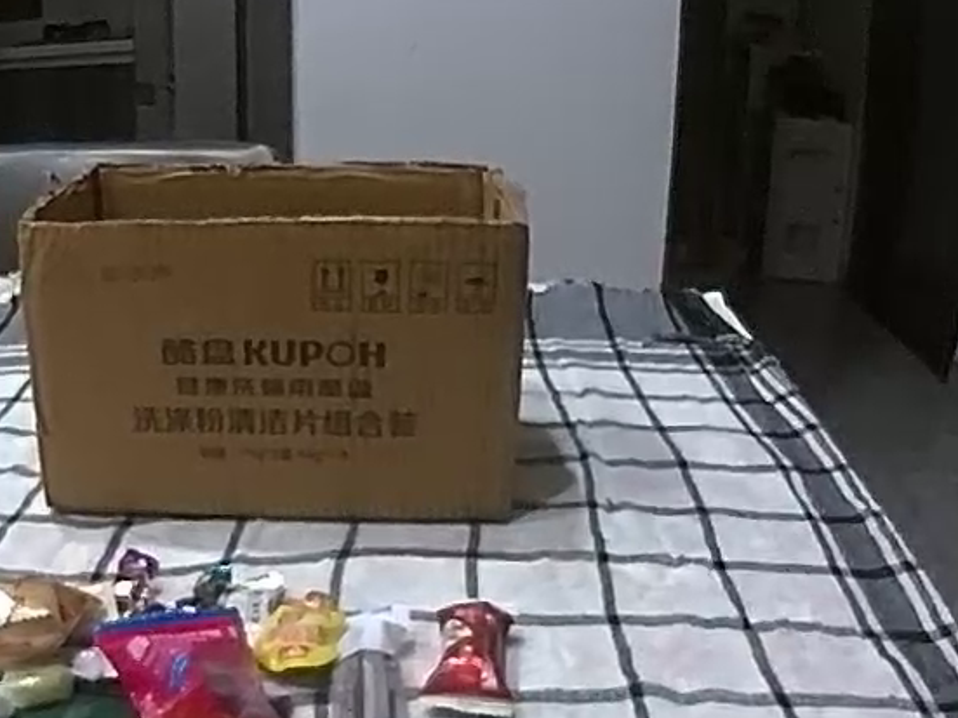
<question>Would the cardboard box seen at <275, 343> need to be nudged right or left to be horizontally centred in the image?
(A) right
(B) left</question>
<answer>A</answer>
<question>Is the cardboard box seen at <275, 343> narrow enough to grasp if the fingers open to 50 cm?
(A) No
(B) Yes</question>
<answer>B</answer>
